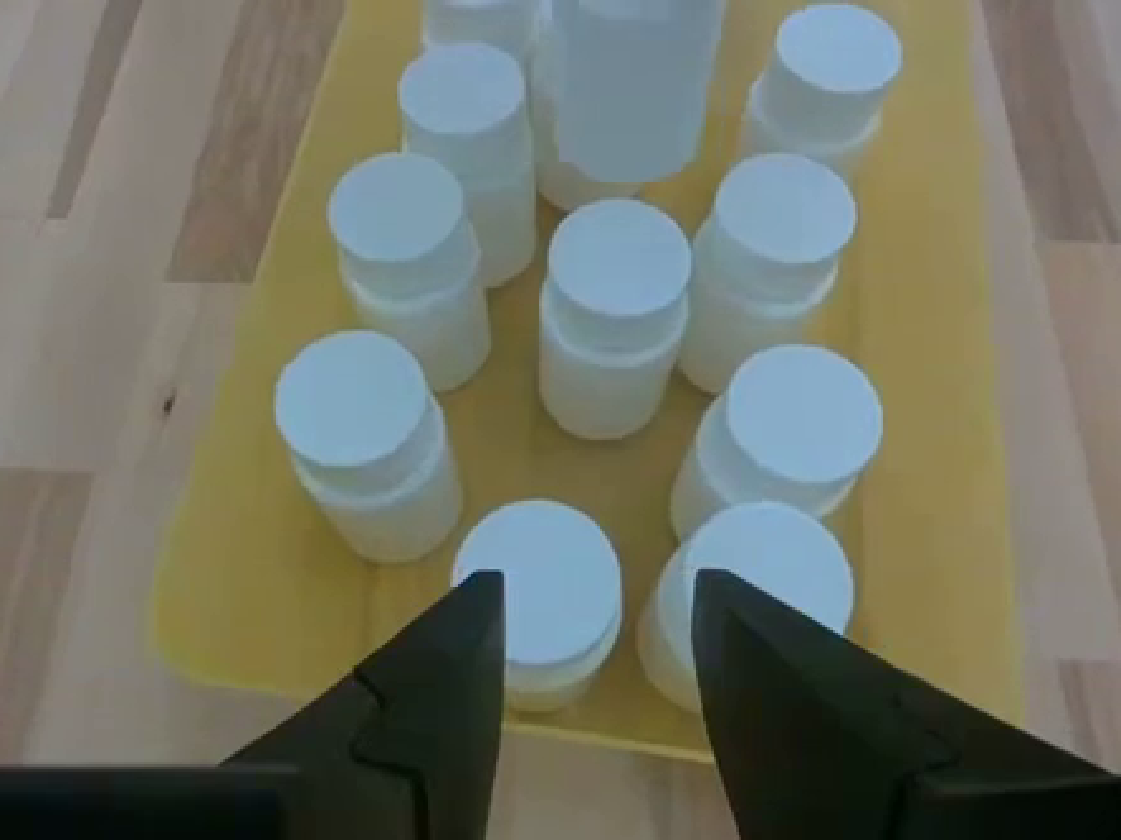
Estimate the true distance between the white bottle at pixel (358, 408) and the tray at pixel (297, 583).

roughly 7.5 cm

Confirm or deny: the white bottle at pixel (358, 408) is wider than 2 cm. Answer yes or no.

yes

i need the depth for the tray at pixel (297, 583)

roughly 24.0 cm

